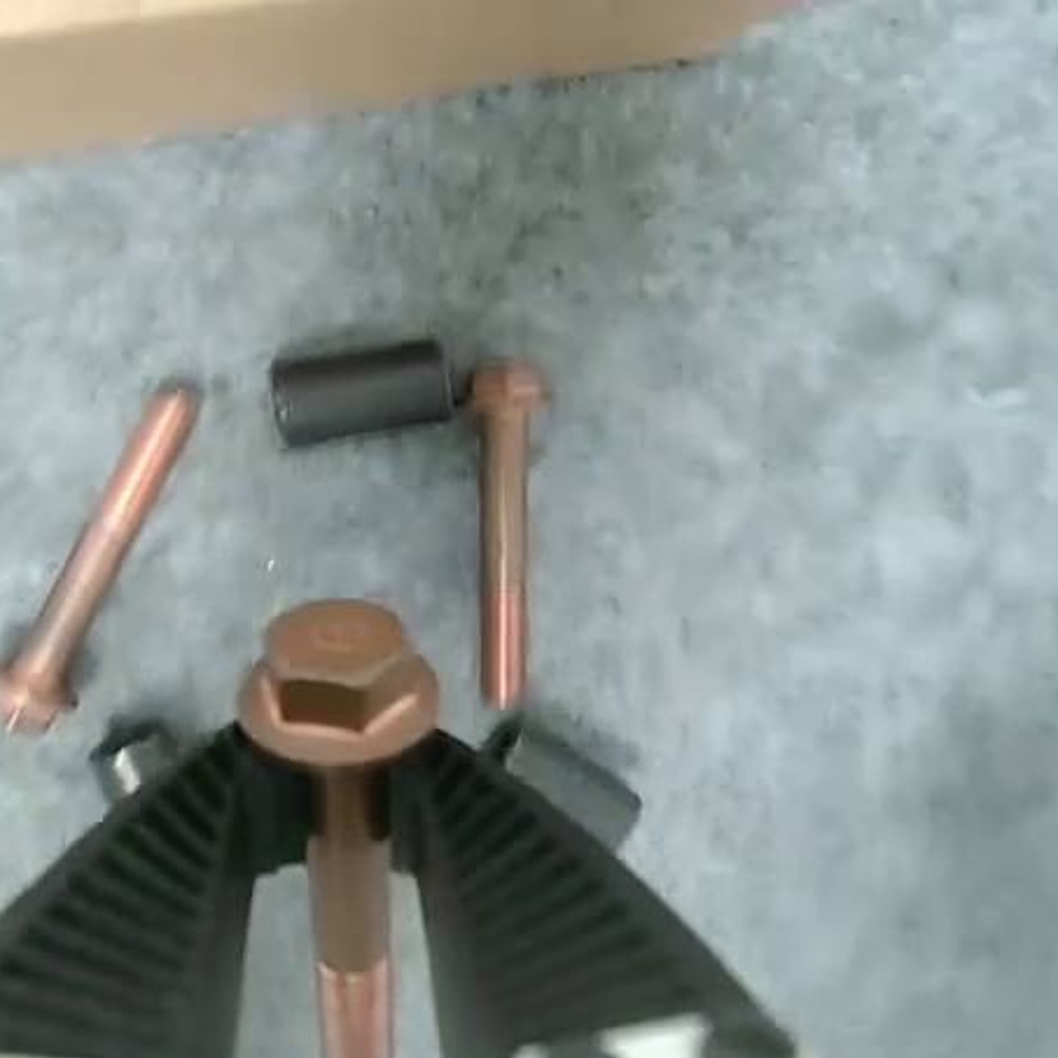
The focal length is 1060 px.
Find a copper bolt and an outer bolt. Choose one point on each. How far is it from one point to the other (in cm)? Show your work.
Copper bolt: pixel (31, 690), depth ≈ 19.9 cm
Outer bolt: pixel (342, 694), depth ≈ 11.2 cm
Difference across the image ≈ 6.2 cm
Depth difference = 19.9 − 11.2 = 8.7 cm
Total distance = √(difference across the image² + depth difference²) = √(6.2² + 8.7²) = 10.7 cm
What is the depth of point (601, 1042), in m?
0.075
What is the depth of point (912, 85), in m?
0.186
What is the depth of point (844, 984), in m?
0.257
